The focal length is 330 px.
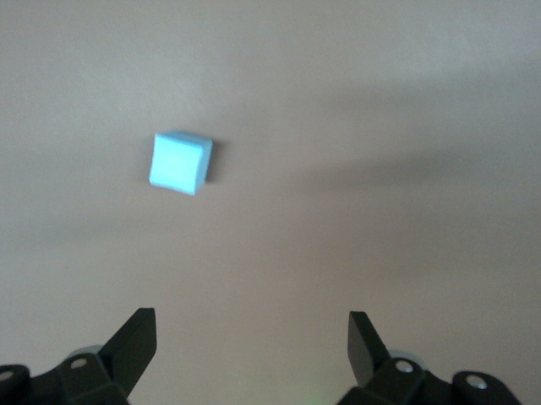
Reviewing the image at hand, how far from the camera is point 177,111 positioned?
437 millimetres

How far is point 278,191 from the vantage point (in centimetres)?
46.8

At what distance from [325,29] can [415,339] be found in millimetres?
497

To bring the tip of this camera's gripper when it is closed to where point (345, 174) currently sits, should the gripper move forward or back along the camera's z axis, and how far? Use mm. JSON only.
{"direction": "forward", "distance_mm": 295}

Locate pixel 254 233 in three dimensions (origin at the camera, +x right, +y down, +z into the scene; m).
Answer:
(-0.028, 0.040, 0.489)

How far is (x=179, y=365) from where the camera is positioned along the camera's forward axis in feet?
1.872

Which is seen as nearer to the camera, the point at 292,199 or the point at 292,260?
the point at 292,199

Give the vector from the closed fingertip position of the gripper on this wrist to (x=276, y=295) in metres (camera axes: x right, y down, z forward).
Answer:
(0.016, 0.081, 0.358)

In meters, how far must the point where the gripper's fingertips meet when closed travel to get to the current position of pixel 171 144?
0.289

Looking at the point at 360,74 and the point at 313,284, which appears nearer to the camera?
the point at 360,74

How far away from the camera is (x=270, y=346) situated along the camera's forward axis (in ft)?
1.817

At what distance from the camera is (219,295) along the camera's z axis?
0.524 meters

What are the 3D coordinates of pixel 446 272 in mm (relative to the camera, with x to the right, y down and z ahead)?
(269, 104, 505)

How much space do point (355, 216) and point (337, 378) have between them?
30.5 centimetres

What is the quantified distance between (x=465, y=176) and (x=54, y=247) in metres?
0.619

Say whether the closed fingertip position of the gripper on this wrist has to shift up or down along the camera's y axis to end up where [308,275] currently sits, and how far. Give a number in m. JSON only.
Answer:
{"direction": "down", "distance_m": 0.046}

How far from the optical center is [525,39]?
1.316ft

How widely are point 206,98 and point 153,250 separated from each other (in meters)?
0.241

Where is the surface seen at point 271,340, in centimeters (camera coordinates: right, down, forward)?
(-0.2, 22.7, 55.0)

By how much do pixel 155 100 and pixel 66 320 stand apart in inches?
15.71

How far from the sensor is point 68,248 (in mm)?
502

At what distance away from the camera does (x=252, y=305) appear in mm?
529

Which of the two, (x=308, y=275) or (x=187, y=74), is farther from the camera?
(x=308, y=275)

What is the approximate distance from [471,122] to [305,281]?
324mm

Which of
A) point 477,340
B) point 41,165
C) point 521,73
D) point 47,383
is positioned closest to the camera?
point 47,383

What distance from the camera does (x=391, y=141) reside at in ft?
1.454

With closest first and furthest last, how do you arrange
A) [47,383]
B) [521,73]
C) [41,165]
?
[47,383], [521,73], [41,165]
